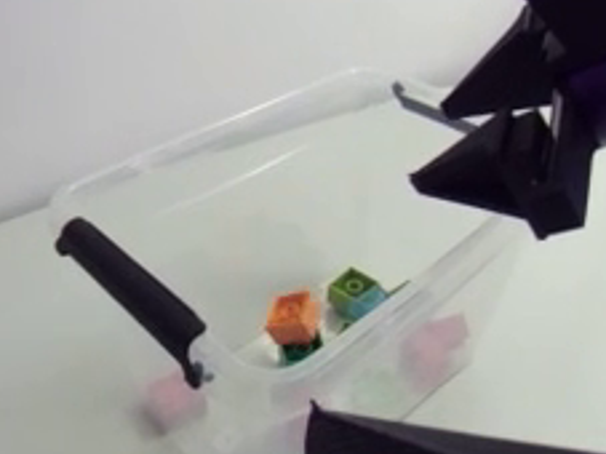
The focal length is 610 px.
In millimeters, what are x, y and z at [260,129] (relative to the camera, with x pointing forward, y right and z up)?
(405, -27, 65)

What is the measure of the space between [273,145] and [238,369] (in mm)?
222

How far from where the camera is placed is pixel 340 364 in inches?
9.65

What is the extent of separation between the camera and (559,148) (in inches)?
9.34

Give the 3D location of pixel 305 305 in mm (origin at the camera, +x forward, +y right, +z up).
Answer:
(433, 3, -56)

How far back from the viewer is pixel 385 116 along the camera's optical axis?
46.5 cm

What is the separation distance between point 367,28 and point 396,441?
76.0 centimetres

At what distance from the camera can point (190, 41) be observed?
638 millimetres

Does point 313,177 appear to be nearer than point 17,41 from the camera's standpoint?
Yes

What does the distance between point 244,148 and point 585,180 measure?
8.97 inches

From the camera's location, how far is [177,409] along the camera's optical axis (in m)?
0.408

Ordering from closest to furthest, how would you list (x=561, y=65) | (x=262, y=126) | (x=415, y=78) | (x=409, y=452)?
(x=409, y=452)
(x=561, y=65)
(x=262, y=126)
(x=415, y=78)

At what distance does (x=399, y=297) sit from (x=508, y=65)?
0.504 ft

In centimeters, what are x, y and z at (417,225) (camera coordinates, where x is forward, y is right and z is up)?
(50.8, 9.8, 0.2)

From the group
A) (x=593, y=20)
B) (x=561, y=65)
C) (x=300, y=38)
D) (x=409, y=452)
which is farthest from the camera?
(x=300, y=38)

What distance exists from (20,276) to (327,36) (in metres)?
0.473

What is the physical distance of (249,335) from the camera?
46.9cm

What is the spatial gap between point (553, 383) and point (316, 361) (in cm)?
29.7

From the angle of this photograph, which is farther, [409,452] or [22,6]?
[22,6]

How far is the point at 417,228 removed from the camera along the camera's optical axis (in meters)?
0.510

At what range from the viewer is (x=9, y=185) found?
0.587 m

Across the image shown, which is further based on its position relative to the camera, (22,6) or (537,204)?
(22,6)

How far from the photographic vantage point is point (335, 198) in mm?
485
